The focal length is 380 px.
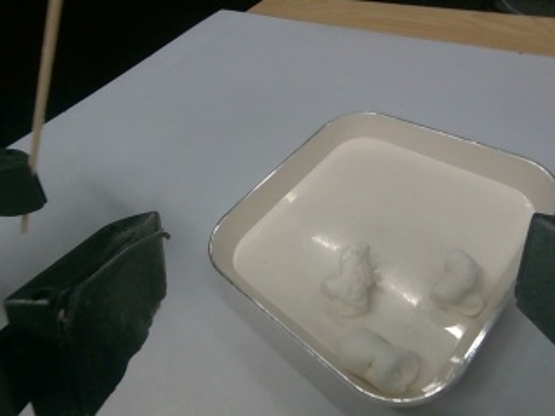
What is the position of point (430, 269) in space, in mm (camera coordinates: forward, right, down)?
(187, 78, 31)

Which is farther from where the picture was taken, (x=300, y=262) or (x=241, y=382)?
(x=300, y=262)

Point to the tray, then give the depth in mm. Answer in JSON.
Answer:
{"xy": [281, 184], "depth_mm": 249}

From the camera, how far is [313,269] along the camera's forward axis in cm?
20.9

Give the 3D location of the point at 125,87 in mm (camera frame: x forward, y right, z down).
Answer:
(451, -177, -141)

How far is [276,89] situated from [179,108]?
0.333 feet

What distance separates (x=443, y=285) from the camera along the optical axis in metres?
0.168

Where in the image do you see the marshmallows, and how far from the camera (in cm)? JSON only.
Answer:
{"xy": [354, 281], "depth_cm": 17.8}

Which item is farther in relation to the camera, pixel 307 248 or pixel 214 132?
pixel 214 132

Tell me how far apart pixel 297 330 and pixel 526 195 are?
141mm

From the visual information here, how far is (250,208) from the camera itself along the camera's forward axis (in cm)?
23.9

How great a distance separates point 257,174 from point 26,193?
0.150 meters

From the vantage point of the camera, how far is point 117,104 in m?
0.428

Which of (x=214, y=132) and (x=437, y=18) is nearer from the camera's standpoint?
(x=214, y=132)

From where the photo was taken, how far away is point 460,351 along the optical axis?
0.149 meters

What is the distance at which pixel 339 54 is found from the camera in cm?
35.9

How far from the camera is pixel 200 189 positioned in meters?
0.287

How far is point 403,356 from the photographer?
156 millimetres

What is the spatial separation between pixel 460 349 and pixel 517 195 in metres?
0.098
